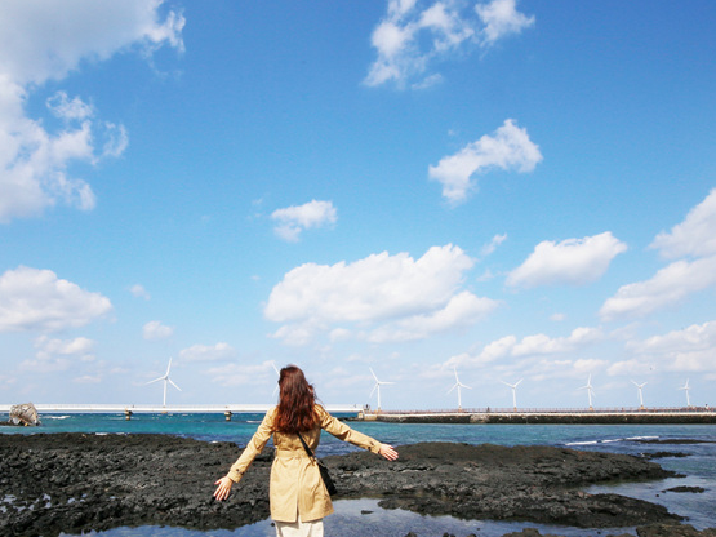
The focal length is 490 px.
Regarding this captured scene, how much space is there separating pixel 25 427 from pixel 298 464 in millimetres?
77217

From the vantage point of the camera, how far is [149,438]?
41222mm

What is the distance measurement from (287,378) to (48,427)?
78793 mm

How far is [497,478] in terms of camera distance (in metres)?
21.3

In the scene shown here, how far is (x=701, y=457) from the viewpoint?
115 feet

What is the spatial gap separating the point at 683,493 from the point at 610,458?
29.3 ft

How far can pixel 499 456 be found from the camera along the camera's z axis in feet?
94.9

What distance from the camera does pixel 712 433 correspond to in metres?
64.7

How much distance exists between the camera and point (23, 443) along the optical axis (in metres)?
33.5

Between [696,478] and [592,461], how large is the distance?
4.36 m

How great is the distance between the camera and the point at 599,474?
24098 mm

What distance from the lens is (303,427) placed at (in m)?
5.17

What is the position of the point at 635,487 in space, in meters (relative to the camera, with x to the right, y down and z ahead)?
(11.80, 9.70, 22.06)

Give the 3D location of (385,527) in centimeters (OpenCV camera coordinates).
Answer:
(67, 725, 1312)

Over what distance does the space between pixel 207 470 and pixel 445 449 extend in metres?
16.1

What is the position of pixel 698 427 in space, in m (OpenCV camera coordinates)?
(50.07, 24.69, 78.11)

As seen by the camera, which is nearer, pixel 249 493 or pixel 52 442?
pixel 249 493

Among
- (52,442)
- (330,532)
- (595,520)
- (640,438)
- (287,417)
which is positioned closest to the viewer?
(287,417)

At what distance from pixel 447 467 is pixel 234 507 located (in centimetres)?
1291

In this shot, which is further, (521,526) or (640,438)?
(640,438)

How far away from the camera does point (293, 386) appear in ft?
17.2

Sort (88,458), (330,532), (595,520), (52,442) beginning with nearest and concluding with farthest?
(330,532) → (595,520) → (88,458) → (52,442)

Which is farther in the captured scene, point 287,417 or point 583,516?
point 583,516
